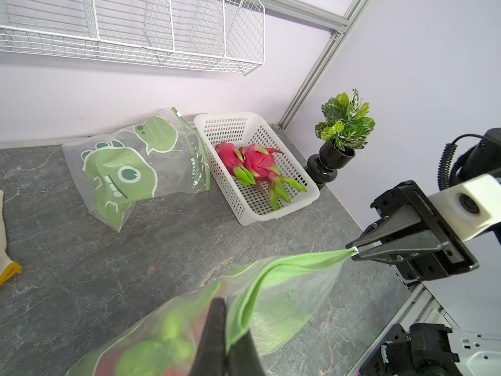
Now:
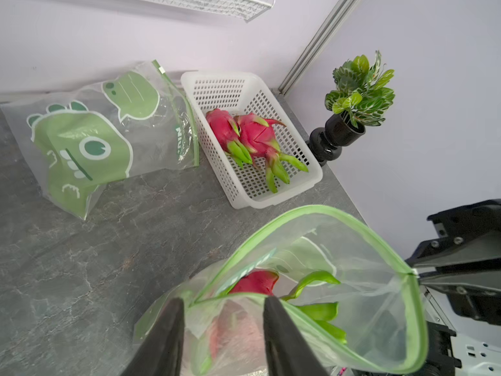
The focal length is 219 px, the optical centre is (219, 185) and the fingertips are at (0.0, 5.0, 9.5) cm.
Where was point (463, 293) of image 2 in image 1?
[402, 260]
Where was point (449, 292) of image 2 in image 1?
[392, 262]
